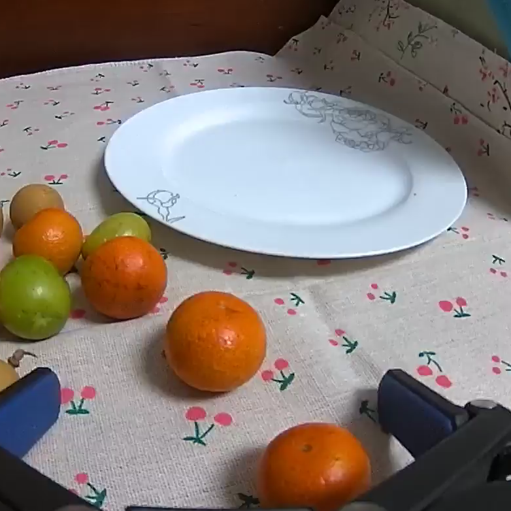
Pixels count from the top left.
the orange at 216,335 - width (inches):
1.2
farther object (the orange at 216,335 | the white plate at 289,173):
white plate
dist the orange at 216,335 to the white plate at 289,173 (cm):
14.6
